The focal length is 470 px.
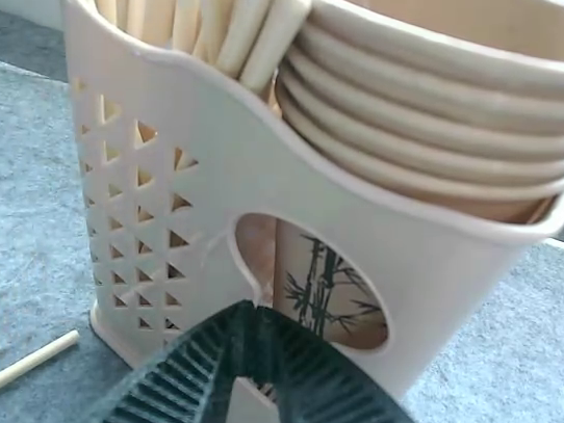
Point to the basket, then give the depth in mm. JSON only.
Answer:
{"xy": [180, 213], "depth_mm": 138}

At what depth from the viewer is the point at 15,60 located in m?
0.402

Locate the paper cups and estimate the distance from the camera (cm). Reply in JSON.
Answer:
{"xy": [439, 111], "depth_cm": 7.8}

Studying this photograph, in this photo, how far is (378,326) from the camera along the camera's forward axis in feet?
0.374

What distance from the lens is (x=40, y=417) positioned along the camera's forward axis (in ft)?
0.624

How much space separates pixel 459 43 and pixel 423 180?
0.023 m

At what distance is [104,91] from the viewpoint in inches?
5.24

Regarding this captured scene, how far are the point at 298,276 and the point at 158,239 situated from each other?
0.176ft

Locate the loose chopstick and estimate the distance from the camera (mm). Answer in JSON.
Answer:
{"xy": [3, 374], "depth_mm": 198}

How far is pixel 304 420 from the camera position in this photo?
8.2 cm

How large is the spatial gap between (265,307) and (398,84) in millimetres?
75

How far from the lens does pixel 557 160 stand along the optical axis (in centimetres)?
8.3

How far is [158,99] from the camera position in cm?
11.8

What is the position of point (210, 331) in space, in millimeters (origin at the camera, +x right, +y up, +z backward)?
(-16, -27, -103)

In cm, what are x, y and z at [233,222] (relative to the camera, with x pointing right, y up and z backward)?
(-1.3, -0.3, -12.4)

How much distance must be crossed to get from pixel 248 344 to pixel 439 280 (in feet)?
0.147

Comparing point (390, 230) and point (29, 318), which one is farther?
point (29, 318)

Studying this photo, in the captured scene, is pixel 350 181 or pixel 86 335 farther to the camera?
pixel 86 335

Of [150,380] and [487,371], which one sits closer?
[150,380]

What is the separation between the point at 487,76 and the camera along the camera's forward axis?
0.072 metres
